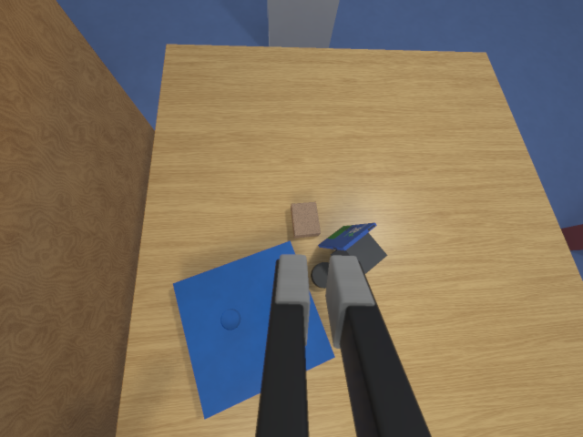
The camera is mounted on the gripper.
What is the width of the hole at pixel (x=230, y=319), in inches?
1.1
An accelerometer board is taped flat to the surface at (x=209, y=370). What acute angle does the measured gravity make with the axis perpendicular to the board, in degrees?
0
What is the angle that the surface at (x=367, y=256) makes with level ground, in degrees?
0
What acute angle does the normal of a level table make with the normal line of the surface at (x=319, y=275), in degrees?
0
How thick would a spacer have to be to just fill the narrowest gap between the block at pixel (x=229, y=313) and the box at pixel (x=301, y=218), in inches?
0.5
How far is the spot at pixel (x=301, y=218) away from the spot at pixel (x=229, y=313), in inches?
7.2
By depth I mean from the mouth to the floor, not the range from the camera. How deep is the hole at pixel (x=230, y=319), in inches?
0.2
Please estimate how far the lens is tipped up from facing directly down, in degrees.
18
